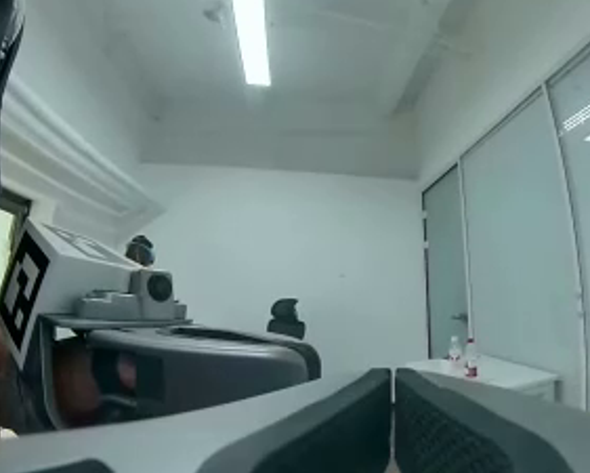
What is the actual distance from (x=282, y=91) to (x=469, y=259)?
267.3cm

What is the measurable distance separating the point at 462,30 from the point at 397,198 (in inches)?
72.54

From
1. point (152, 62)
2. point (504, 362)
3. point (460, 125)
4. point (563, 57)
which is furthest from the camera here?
point (152, 62)

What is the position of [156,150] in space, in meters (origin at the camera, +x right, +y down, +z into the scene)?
(-1.570, -0.922, 3.535)

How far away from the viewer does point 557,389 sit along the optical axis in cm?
120.8

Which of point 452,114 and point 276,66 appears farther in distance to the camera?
point 276,66

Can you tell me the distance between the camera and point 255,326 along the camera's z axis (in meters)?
3.124

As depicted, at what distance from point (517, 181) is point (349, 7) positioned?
77.84 inches

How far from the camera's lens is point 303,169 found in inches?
134.69

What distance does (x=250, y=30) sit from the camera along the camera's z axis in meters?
1.894

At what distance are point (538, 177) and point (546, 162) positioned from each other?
0.106m

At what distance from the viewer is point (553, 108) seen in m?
1.272

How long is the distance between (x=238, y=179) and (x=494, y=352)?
286.1cm

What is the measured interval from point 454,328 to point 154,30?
374.7 cm

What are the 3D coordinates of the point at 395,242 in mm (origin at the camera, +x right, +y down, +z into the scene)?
(1041, 76, 3224)

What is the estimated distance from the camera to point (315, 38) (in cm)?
266.5

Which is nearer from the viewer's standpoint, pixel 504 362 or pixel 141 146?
pixel 504 362

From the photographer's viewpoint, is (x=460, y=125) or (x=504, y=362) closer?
(x=504, y=362)

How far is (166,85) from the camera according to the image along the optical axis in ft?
11.022

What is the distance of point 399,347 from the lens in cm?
301.6

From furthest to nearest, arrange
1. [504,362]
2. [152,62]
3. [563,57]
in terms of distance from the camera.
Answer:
[152,62] → [504,362] → [563,57]

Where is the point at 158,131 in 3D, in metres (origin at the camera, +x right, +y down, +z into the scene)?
(-1.591, -1.152, 3.580)

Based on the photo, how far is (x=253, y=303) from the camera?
124.92 inches
